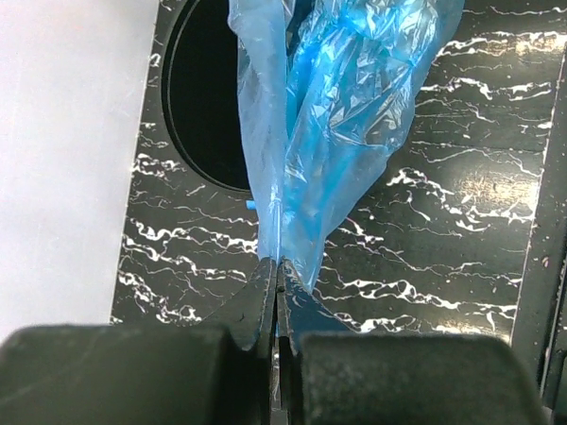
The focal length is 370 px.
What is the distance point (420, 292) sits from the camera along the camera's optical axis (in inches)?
19.70

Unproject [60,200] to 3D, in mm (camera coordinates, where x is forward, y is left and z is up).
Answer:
(639, 392, 21)

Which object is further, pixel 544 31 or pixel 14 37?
pixel 14 37

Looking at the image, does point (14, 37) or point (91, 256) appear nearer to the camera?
point (14, 37)

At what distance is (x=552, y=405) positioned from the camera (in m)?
0.419

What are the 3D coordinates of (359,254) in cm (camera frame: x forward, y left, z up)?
(54.1, -11.2, -6.2)

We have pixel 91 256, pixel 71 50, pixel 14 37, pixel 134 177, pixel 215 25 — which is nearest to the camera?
pixel 215 25

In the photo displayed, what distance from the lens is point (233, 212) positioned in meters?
0.644

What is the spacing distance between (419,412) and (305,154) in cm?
14.7

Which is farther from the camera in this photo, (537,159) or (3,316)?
(3,316)

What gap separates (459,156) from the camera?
1.611 ft

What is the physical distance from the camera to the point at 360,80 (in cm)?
19.6

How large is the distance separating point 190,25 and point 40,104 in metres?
0.369

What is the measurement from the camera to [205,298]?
659mm

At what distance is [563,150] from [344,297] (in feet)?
1.101

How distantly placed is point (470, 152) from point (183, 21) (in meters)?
0.381

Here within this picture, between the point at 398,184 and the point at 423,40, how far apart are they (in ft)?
1.080

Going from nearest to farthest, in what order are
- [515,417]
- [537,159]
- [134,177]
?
[515,417] < [537,159] < [134,177]

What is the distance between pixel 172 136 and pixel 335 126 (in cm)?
22.4

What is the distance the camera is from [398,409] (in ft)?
0.096

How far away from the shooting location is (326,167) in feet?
0.576

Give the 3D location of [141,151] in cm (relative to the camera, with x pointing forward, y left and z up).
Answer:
(75.5, 29.2, 12.5)

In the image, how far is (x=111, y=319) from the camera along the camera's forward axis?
0.767 metres
